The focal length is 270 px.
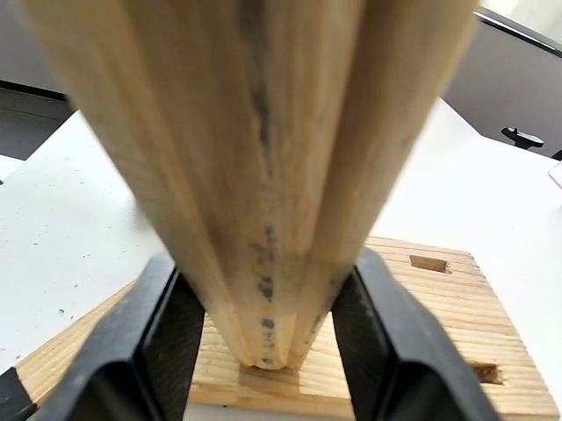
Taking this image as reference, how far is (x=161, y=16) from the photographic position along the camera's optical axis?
3.1 cm

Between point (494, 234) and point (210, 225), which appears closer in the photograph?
point (210, 225)

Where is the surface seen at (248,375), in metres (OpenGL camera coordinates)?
(-0.013, -0.068, -0.120)

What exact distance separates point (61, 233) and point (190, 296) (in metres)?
0.183

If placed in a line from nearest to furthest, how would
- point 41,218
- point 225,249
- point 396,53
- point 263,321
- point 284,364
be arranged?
1. point 396,53
2. point 225,249
3. point 263,321
4. point 284,364
5. point 41,218

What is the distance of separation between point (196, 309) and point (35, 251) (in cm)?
18.0

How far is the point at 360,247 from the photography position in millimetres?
61

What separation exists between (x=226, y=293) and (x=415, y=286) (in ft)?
0.472

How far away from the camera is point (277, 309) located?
72 millimetres

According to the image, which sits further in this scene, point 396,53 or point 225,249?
point 225,249

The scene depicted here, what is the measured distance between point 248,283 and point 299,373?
8.2 cm

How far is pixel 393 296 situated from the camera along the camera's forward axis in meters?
0.062

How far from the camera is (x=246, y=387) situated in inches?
4.62

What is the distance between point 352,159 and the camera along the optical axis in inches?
1.69

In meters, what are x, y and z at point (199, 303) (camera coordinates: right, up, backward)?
(-0.022, -0.023, -0.077)

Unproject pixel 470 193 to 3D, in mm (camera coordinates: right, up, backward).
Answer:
(278, 46, -382)

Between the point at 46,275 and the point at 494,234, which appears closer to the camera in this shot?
the point at 46,275

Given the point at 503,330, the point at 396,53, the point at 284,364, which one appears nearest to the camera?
the point at 396,53

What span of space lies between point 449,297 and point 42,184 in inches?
12.36

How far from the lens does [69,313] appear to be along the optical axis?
0.163m

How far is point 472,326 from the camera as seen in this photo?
0.151 metres

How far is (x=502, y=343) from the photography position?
0.147m

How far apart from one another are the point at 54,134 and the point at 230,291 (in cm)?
30.3
